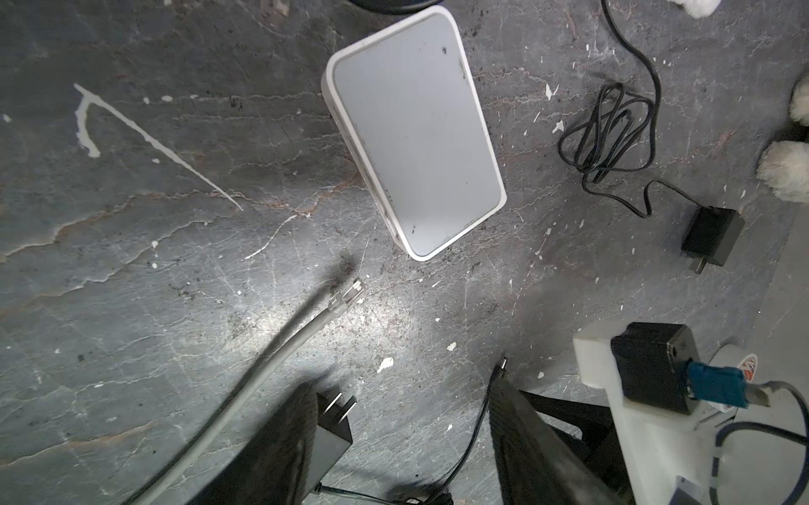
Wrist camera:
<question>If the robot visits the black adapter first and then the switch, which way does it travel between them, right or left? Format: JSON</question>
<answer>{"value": "left"}</answer>
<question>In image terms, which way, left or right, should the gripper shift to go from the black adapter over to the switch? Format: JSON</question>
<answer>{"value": "left"}</answer>
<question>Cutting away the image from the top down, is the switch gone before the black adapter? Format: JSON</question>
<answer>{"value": "yes"}</answer>
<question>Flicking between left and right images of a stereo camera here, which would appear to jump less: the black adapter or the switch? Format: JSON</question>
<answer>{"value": "the black adapter"}</answer>
